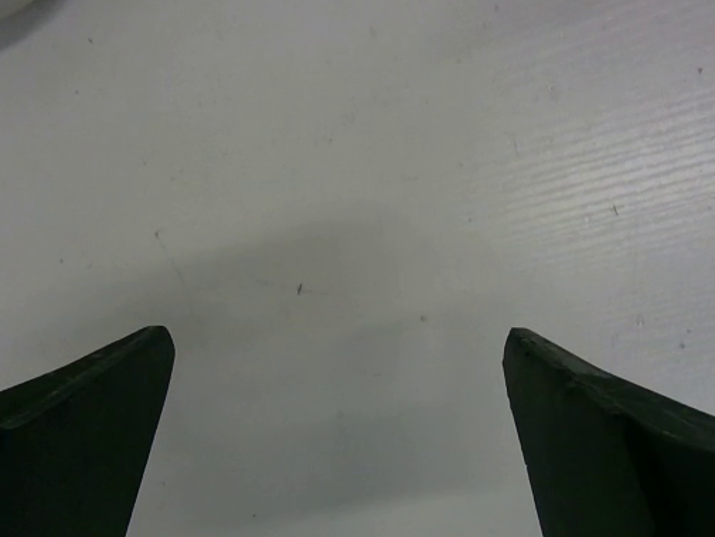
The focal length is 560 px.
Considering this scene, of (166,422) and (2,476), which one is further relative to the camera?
(166,422)

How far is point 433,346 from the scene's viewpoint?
229 mm

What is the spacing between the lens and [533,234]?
0.22m

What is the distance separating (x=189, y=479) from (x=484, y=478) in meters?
0.13

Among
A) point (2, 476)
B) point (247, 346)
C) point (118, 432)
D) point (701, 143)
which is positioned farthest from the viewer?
point (247, 346)

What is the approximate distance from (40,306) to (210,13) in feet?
0.51

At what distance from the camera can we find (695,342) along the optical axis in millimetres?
212

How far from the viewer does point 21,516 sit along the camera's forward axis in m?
0.08

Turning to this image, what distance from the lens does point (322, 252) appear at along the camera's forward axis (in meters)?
0.23

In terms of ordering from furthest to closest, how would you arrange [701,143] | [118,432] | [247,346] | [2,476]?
[247,346] → [701,143] → [118,432] → [2,476]

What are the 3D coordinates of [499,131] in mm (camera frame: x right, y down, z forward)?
(56, -54, 220)

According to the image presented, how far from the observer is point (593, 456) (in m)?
0.09

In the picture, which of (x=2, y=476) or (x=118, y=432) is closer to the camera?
(x=2, y=476)

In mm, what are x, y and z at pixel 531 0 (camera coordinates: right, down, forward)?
(68, -104, 216)

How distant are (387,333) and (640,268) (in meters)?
0.10

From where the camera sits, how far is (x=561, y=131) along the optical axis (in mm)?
216

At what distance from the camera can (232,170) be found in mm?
240

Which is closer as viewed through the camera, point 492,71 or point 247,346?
point 492,71

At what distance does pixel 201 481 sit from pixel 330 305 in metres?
0.10

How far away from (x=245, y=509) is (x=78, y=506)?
16.1 centimetres

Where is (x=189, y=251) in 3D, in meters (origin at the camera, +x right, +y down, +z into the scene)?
(-0.075, -0.007, 0.246)

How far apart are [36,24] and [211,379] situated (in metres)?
0.18

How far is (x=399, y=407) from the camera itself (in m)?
0.23
